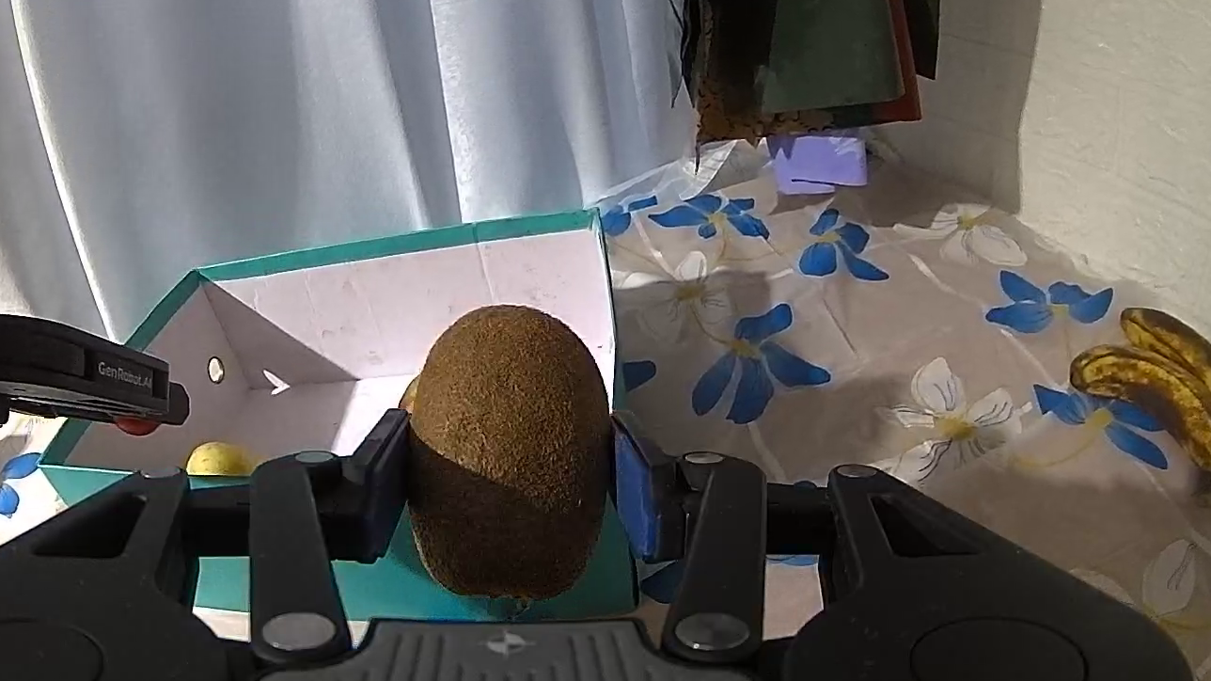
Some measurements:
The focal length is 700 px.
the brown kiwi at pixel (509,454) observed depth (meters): 0.112
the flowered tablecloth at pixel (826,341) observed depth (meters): 0.425
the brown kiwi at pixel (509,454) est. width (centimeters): 3.4
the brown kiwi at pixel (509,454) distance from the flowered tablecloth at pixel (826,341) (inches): 14.9
